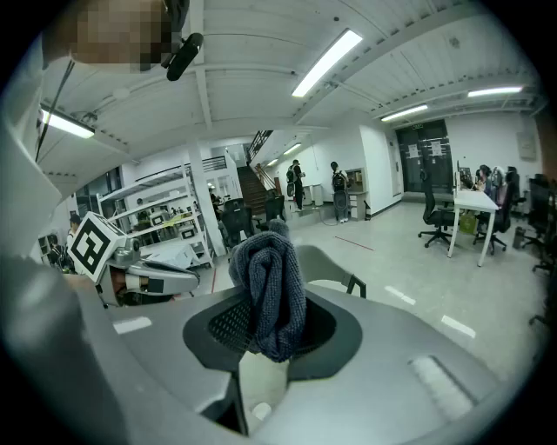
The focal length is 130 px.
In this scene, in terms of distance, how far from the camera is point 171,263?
1.345 m

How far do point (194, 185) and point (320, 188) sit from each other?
3.734 meters

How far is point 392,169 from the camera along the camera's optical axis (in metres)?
3.239

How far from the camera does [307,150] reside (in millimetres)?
4524

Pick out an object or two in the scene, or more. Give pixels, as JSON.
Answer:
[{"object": "dark blue cloth", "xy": [271, 282]}]

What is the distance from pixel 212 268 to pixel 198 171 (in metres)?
1.947

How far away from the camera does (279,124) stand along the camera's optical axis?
9.178ft

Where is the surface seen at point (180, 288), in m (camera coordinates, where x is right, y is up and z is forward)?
(-0.126, -0.092, 0.140)

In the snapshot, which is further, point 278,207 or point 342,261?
point 278,207

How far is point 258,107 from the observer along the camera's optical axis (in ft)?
7.279

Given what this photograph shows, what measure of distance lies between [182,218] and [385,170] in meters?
5.061

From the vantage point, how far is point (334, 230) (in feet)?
9.215

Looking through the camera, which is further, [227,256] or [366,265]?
[227,256]

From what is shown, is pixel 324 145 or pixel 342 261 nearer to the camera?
pixel 342 261

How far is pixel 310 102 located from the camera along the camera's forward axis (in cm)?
217.1

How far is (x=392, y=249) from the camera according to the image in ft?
5.315

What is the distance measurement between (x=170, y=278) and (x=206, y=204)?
277.6 centimetres

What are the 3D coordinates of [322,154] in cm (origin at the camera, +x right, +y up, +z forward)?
(150.6, 212.8, 393.5)
